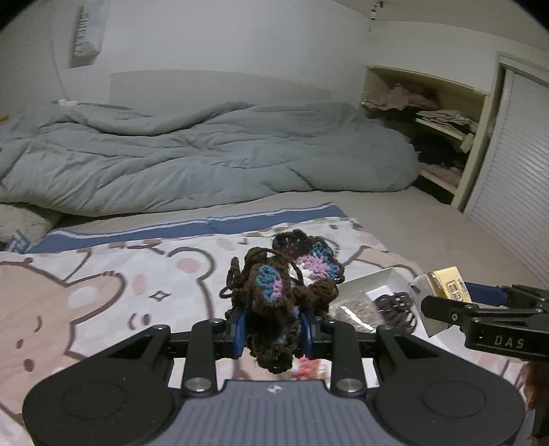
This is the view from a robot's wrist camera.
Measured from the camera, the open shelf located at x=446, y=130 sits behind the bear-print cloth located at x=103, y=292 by 55 cm.
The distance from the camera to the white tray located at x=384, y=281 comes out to 51 cm.
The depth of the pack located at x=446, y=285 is 19 cm.
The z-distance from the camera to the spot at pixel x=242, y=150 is 81 cm.
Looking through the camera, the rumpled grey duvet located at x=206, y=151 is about 82 cm away.
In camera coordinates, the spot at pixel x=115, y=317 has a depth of 35 cm.
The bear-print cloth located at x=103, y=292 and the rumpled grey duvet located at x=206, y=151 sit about 61 cm from each other.
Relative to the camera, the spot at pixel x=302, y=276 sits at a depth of 14 cm.
